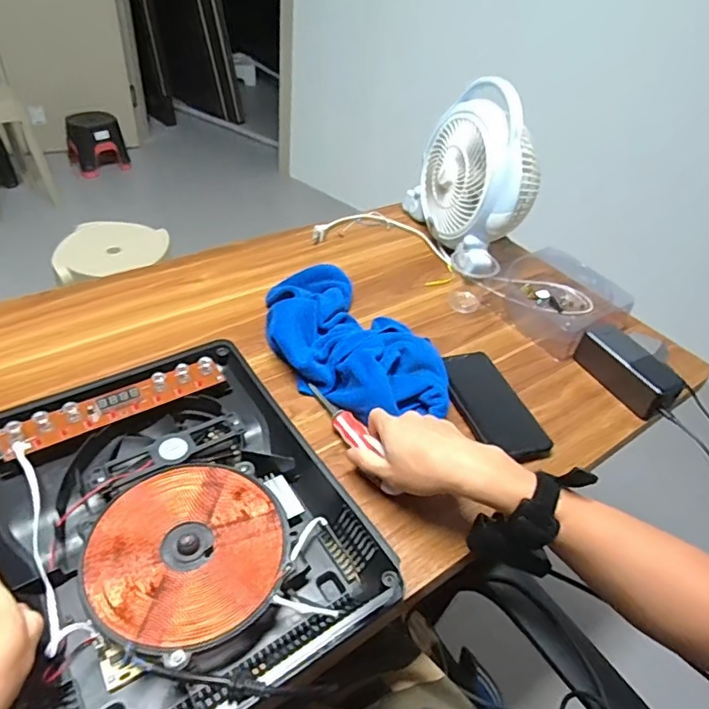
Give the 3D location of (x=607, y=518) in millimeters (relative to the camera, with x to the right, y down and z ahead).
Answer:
(202, 131, 426)

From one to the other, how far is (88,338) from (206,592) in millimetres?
417

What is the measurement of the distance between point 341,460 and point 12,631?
0.309 metres

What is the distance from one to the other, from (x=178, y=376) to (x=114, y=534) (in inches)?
7.02

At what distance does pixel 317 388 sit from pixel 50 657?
0.350m

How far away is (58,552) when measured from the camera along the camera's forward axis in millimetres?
441

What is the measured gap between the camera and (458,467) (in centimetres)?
46.0

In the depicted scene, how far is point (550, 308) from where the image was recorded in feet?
2.730

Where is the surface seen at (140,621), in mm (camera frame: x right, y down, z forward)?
(-153, 191, 381)

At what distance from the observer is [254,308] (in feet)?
2.435

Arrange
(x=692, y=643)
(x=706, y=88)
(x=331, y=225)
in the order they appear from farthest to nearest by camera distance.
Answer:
(x=331, y=225) → (x=706, y=88) → (x=692, y=643)

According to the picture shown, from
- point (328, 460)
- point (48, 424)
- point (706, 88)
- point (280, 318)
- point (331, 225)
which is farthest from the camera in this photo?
point (331, 225)

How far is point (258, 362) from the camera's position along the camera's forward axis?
0.668m

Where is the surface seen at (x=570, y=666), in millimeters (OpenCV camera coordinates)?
(208, 302, 515)

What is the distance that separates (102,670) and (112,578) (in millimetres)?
61

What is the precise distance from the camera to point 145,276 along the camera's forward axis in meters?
0.806

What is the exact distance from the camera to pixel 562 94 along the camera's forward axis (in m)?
1.110

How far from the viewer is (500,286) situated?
82.6cm

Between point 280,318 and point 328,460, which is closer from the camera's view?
point 328,460

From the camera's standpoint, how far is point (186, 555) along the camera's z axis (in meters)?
0.421

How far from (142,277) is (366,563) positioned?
0.567 metres

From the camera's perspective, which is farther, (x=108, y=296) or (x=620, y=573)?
(x=108, y=296)

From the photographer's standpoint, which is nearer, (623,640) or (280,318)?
(623,640)
